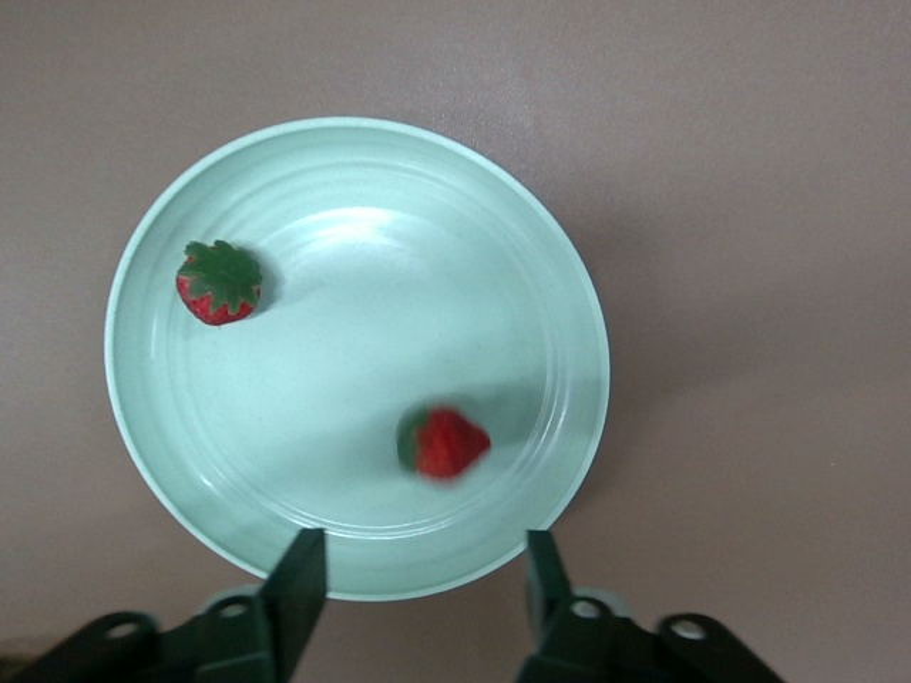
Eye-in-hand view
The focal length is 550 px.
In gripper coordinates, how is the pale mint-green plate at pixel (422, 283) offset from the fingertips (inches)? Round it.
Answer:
Left: 0 inches, up: 3 inches and forward: 3 inches.
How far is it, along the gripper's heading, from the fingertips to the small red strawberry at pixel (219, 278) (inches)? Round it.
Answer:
Approx. 2 inches.
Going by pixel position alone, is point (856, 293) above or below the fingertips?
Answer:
Above.
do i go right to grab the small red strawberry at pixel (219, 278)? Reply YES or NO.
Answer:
NO.
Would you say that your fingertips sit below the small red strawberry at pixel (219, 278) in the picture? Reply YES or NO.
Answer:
YES.
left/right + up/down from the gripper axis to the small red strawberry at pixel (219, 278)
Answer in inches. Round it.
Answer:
Left: 3 inches and up: 3 inches.
